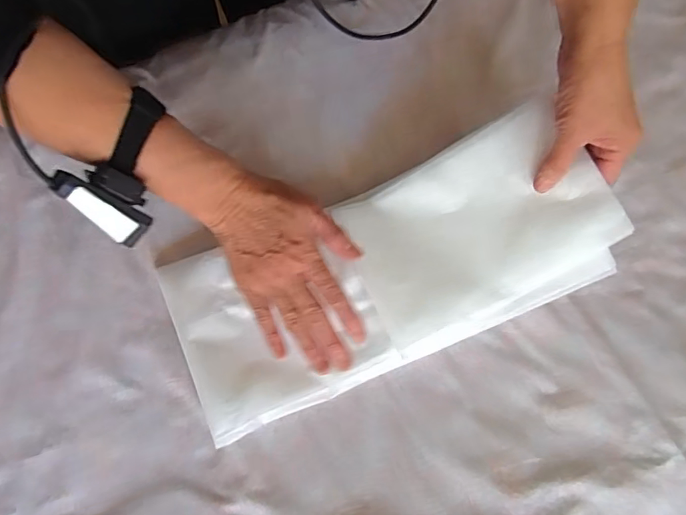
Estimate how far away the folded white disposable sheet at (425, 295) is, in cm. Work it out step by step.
Edges: (187, 360), (600, 173)
Real size ≈ 39.2 cm
Size in pixels = √((600 - 187)² + (360 - 173)²) = 453 px
Focal length ≈ 510 px
Distance = focal length · real size / size in pixels = 510 · 39.2 / 453 = 44.1 cm
